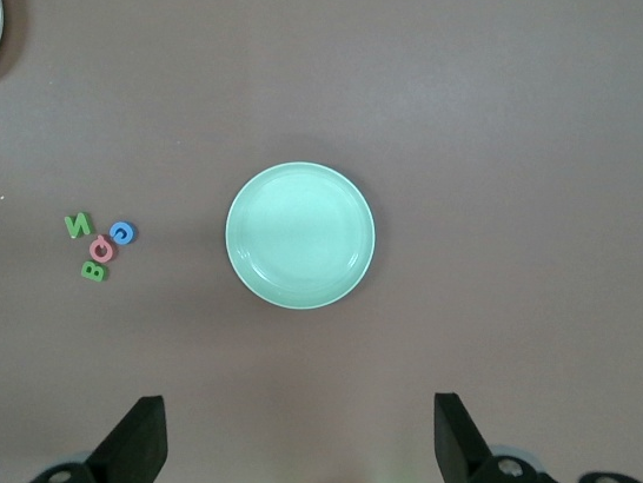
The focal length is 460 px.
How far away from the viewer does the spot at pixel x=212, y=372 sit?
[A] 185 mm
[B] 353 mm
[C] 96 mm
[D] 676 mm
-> D
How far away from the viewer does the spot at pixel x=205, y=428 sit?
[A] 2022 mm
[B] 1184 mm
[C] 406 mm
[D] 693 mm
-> D
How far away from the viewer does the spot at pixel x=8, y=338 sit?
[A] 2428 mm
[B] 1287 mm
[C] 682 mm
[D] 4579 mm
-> C
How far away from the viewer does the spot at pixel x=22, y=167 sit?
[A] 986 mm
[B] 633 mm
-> B
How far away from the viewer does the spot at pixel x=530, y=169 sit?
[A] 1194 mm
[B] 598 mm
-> B
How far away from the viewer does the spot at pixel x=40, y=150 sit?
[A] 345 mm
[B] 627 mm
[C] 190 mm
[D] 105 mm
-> B
